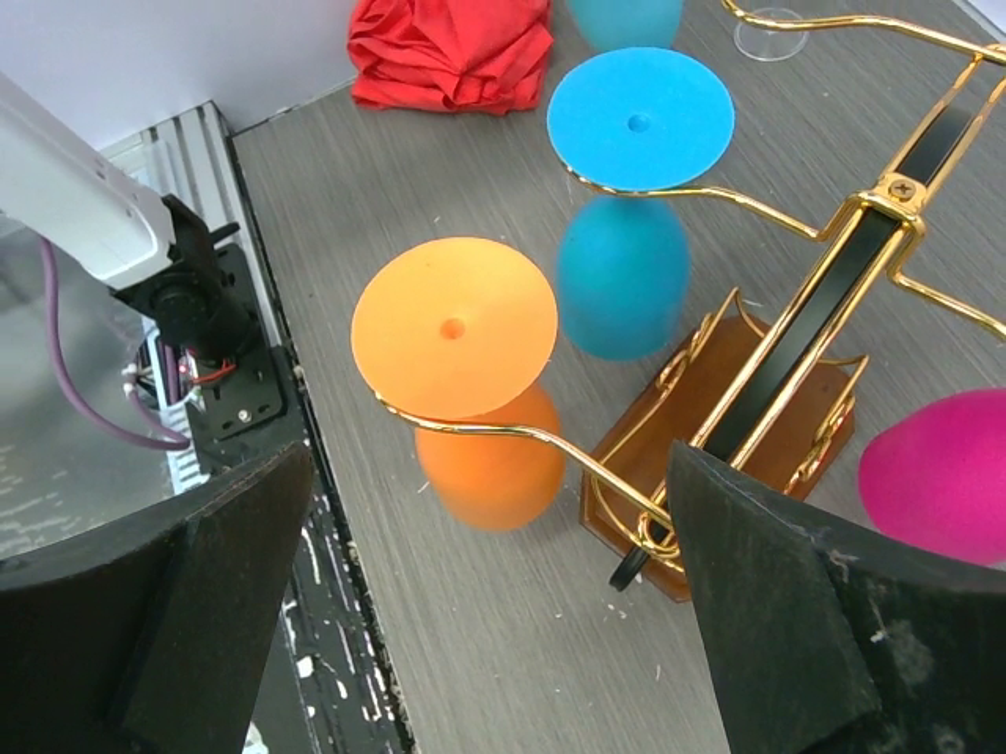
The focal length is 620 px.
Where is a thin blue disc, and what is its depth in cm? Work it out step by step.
Location: (640, 117)
Edges: (547, 119), (733, 119)
Apparent size = 733 − 547 = 186 px
Real size ≈ 7.5 cm
Depth = focal length × real size / apparent size = 620 × 7.5 / 186 = 25.0 cm
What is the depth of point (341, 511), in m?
0.508
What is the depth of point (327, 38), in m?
0.690
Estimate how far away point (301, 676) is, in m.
0.461
